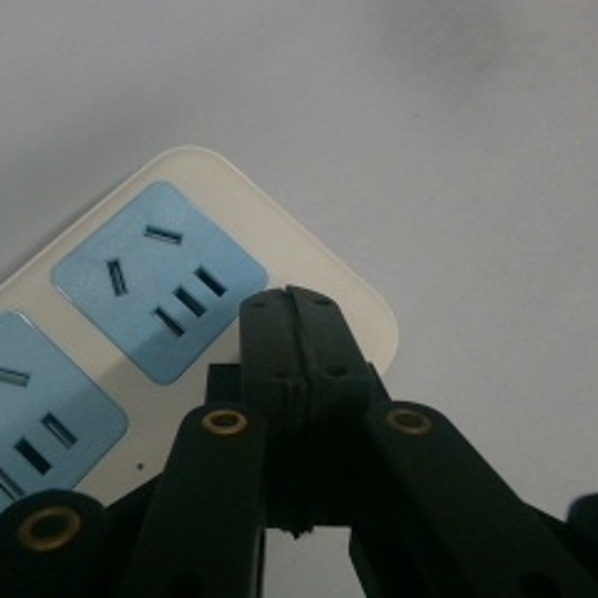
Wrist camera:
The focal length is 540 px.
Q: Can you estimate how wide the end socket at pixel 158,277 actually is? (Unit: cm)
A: About 3.3 cm, judging by the image.
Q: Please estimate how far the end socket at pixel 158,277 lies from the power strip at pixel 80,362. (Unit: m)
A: I get 0.023 m.
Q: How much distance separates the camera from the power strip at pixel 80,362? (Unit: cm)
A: I'd say 10.5 cm.
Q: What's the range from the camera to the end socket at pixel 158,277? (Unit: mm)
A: 113 mm or so.
